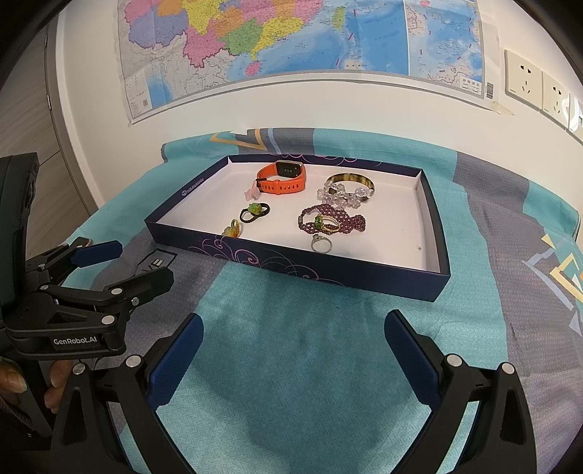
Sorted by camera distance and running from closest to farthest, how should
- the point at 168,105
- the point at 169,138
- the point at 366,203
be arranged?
the point at 366,203 → the point at 168,105 → the point at 169,138

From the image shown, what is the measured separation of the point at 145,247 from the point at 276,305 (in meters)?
0.186

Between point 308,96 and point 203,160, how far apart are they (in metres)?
0.265

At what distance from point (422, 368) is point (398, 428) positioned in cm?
6.1

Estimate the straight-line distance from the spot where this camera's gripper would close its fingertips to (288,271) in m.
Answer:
0.052

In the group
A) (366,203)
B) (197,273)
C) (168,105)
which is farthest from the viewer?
(168,105)

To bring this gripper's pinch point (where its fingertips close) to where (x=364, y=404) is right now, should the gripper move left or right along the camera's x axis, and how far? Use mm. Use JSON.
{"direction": "right", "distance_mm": 41}

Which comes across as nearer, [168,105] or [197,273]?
[197,273]

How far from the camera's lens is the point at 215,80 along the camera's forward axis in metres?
0.348

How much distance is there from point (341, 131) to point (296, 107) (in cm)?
9.6

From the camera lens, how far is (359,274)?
0.151 metres

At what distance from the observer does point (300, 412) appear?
10.4 centimetres

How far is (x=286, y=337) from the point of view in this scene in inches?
5.58

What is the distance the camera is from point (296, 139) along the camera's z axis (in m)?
0.369

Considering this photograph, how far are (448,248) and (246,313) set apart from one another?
194 millimetres

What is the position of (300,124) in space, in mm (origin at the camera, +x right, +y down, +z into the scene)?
(14, -239, 367)

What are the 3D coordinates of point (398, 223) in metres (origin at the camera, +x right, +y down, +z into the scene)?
(0.110, -0.030, 0.213)

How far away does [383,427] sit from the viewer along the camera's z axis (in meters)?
0.090

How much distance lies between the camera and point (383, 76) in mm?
250

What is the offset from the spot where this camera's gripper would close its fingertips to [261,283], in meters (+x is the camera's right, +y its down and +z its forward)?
(-0.027, -0.012, 0.048)

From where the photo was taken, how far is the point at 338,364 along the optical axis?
0.125 meters

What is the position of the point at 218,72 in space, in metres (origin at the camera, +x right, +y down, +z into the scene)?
(-0.155, -0.374, 0.332)

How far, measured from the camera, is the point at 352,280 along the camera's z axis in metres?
0.157

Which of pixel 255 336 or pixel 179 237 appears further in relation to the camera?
pixel 179 237

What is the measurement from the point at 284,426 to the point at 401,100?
1.385 ft

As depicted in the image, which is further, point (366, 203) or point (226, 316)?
point (366, 203)

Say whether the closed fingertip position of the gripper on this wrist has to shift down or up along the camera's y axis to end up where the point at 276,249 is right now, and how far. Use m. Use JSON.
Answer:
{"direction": "up", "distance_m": 0.039}
